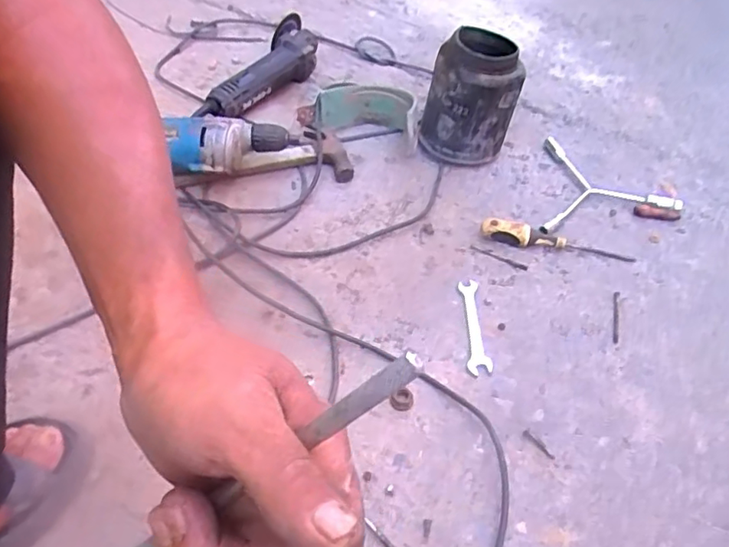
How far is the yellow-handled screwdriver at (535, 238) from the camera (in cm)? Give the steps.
Opposite edges: (480, 228), (635, 258)
Physical size across the view ~ 22.1 cm
Size in the image = sqrt((635 - 480)**2 + (258 - 228)**2) = 158 px
Focal length ~ 590 px
Distance = focal length * physical size / size in the image = 590 * 22.1 / 158 = 82.5 cm
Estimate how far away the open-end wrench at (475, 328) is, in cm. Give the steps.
Opposite edges: (459, 281), (477, 377)
Physical size across the view ~ 12.0 cm
Size in the image = sqrt((477 - 459)**2 + (377 - 281)**2) = 98 px
Distance = focal length * physical size / size in the image = 590 * 12.0 / 98 = 72.2 cm
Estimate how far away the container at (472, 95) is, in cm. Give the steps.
Opposite edges: (490, 30), (446, 163)
Physical size across the view ~ 22.0 cm
Size in the image = sqrt((490 - 446)**2 + (163 - 30)**2) = 140 px
Distance = focal length * physical size / size in the image = 590 * 22.0 / 140 = 92.7 cm
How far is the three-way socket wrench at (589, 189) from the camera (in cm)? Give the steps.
Opposite edges: (543, 142), (682, 210)
Physical size across the view ~ 23.6 cm
Size in the image = sqrt((682 - 543)**2 + (210 - 142)**2) = 155 px
Distance = focal length * physical size / size in the image = 590 * 23.6 / 155 = 89.8 cm
